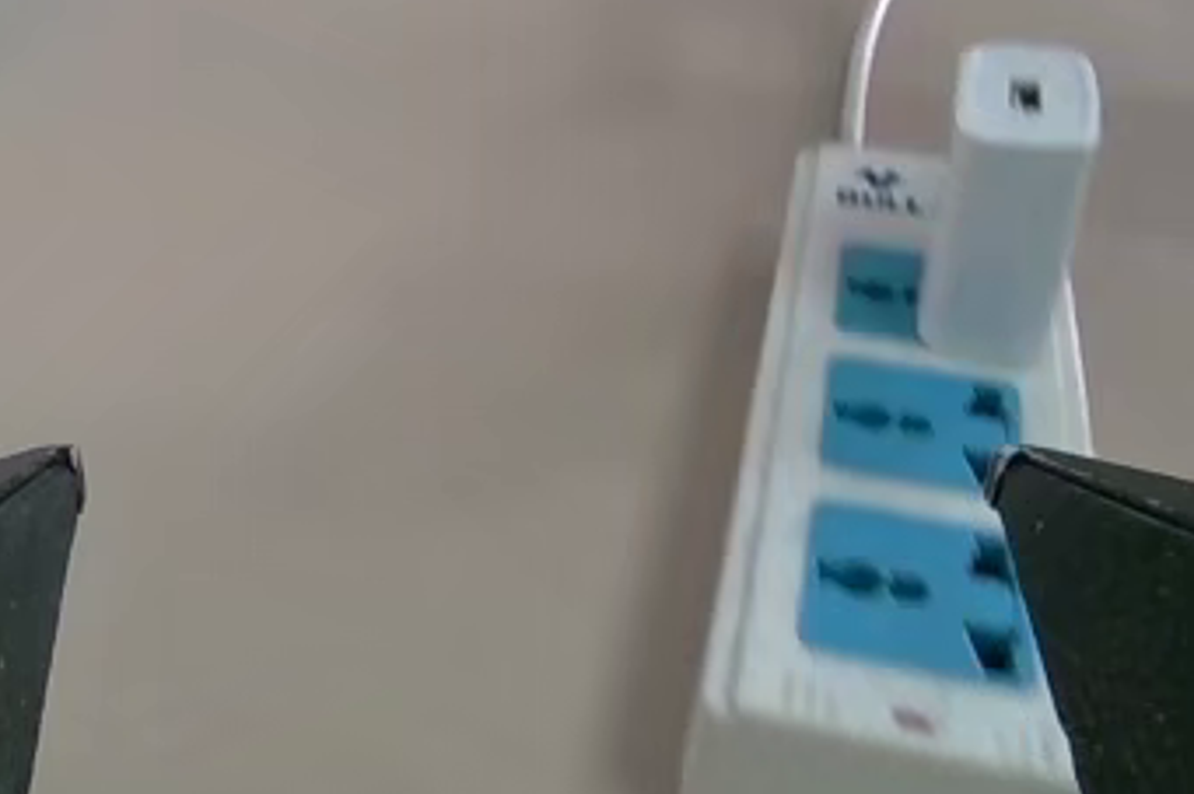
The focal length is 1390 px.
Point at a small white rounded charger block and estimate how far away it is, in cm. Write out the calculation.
Position in the image: (1027, 106)
Edges: (984, 363), (1039, 46)
Apparent size = sqrt((1039 - 984)^2 + (363 - 46)^2) = 322 px
Real size: about 5.5 cm
Distance = focal length * real size / apparent size = 1390 * 5.5 / 322 = 23.7 cm
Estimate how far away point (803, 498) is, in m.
0.218
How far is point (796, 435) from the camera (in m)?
0.229
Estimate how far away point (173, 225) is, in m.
0.352
